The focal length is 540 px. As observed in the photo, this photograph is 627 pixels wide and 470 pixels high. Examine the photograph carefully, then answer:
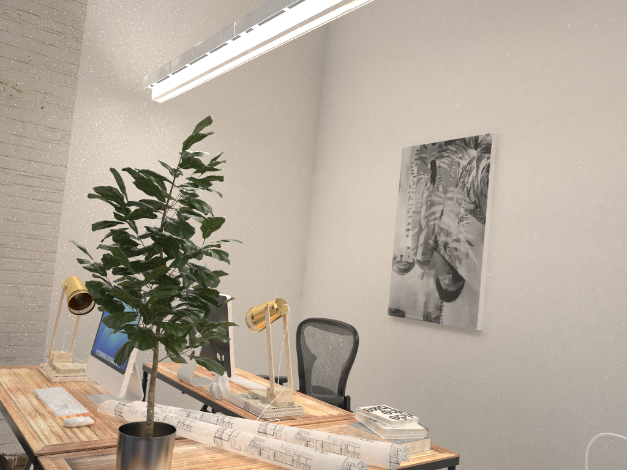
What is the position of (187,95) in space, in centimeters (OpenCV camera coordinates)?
(-93, -109, 399)

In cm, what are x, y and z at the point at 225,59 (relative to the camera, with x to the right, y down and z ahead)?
(-44, -92, 273)

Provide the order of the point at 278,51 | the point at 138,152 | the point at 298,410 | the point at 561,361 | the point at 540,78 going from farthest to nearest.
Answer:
the point at 278,51 > the point at 138,152 > the point at 540,78 > the point at 561,361 > the point at 298,410

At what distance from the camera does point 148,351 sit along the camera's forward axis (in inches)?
151

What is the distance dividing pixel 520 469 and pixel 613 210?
1460mm

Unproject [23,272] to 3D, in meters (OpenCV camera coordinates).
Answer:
(-1.79, 0.18, 3.35)

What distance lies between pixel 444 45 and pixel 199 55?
1766 mm

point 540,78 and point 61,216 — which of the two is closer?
point 540,78

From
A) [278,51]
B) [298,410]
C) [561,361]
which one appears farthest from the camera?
[278,51]

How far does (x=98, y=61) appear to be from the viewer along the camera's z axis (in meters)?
3.61

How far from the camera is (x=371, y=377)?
390 cm

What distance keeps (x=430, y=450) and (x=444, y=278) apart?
1.50m

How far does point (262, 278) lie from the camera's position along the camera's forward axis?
442cm

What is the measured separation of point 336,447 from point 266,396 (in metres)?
0.68

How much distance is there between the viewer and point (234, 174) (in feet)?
13.9

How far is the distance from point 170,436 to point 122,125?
2.73 meters

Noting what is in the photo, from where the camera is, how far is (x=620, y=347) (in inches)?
103

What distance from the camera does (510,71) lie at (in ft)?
10.7

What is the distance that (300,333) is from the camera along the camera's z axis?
362 centimetres

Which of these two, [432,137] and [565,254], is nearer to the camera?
[565,254]

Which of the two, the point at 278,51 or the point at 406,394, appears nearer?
the point at 406,394

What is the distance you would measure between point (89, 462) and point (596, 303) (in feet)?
7.84

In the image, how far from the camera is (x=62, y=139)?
3.48 meters
